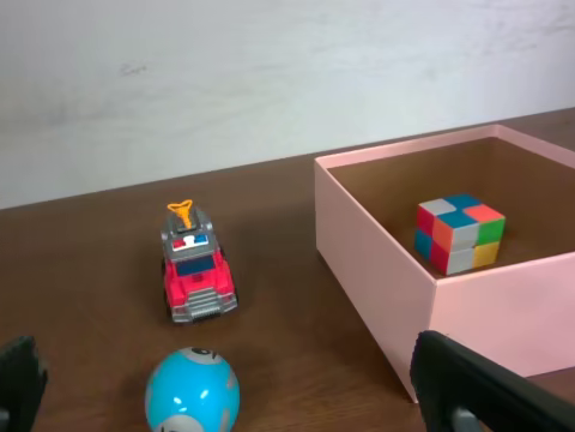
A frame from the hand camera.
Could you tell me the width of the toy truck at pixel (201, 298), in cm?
5.7 cm
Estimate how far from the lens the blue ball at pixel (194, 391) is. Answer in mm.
226 mm
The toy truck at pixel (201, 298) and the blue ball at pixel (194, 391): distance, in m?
0.106 m
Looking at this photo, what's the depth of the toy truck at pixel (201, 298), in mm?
327 mm
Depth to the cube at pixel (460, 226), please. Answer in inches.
12.9 in
